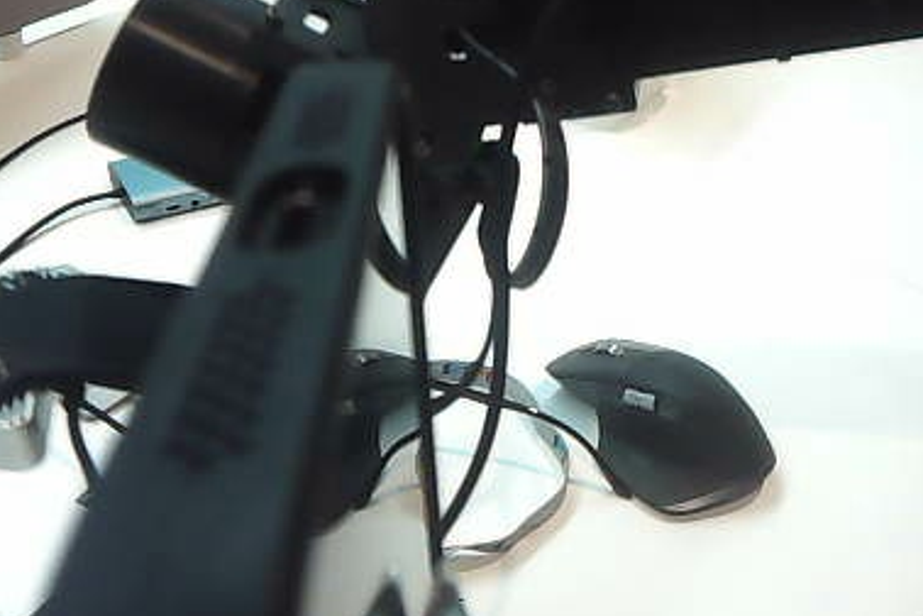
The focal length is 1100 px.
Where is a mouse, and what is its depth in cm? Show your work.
Location: (667, 421)
Edges: (598, 343), (729, 505)
Size in pixels = √((729 − 598)² + (505 − 343)²) = 208 px
True size ≈ 10.3 cm
Distance from the camera = focal length × true size ÷ size in pixels = 1100 × 10.3 ÷ 208 = 54.5 cm
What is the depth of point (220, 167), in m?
0.320
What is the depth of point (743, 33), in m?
0.278
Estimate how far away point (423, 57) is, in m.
0.291
